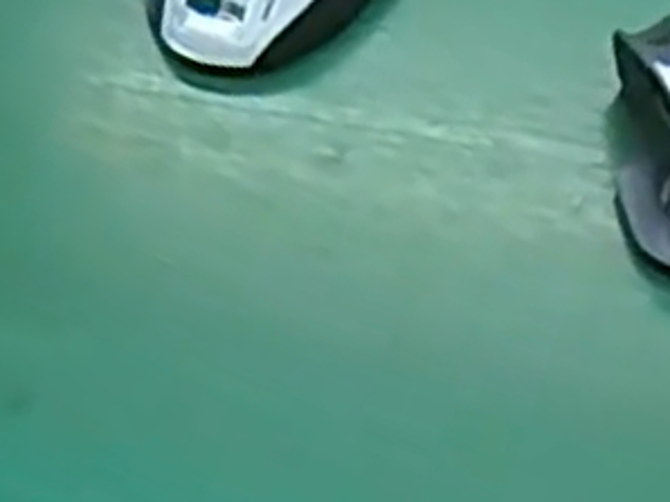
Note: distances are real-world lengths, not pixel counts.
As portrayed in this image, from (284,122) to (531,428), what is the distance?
13.6 cm

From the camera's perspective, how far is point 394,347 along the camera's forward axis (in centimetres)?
47.6

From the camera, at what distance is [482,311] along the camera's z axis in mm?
476

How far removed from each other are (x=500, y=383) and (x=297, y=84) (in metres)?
0.137

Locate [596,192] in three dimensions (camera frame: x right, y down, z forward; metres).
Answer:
(0.082, -0.018, 0.495)

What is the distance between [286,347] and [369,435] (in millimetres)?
38

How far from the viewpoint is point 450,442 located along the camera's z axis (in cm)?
47.1

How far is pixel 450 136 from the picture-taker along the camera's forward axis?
20.49 inches

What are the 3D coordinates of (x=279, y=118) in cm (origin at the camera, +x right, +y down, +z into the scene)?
(-1.9, -4.5, 53.0)

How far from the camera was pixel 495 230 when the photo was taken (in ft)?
1.593

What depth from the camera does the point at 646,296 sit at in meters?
0.480

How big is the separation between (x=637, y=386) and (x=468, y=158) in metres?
0.092

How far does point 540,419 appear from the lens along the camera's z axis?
1.554ft

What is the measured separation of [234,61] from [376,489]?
16.2cm

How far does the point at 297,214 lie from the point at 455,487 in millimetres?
100

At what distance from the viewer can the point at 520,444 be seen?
472mm

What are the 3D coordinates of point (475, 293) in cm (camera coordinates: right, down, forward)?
(4.3, 1.3, 47.7)

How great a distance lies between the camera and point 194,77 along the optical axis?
0.541 meters
